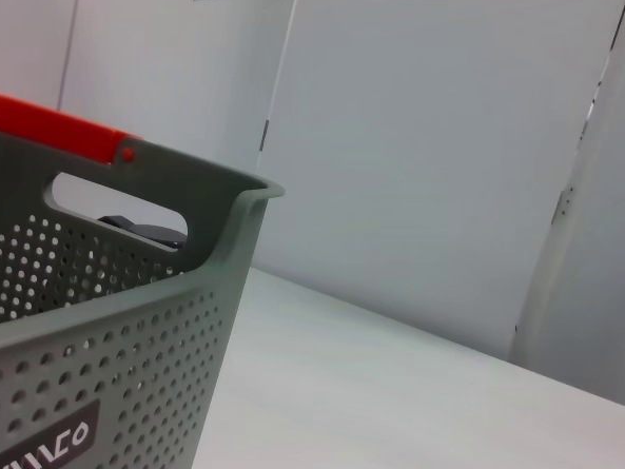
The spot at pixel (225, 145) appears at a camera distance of 79.5 centimetres.
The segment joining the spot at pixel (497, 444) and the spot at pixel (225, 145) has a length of 45.9 centimetres.
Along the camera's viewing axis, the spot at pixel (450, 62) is 80.1 centimetres out.
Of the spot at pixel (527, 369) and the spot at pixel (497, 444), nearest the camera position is the spot at pixel (497, 444).
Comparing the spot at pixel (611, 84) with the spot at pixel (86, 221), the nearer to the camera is the spot at pixel (86, 221).
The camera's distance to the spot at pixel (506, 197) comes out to 80.2 centimetres.
